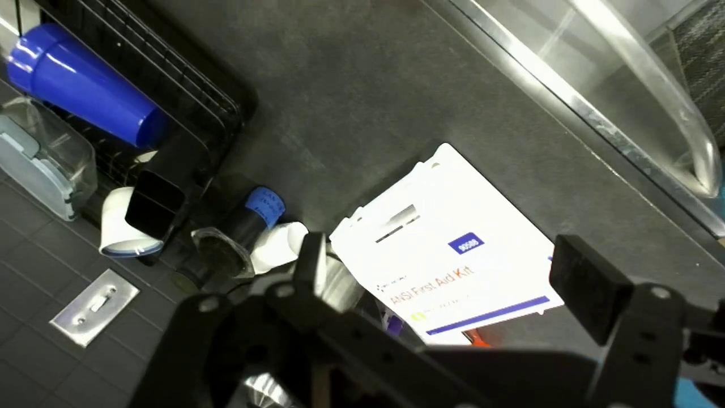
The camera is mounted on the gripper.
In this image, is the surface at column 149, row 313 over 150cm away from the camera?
No
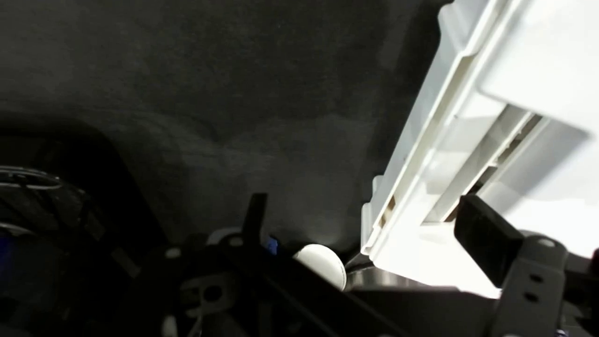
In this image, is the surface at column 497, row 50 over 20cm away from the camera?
No
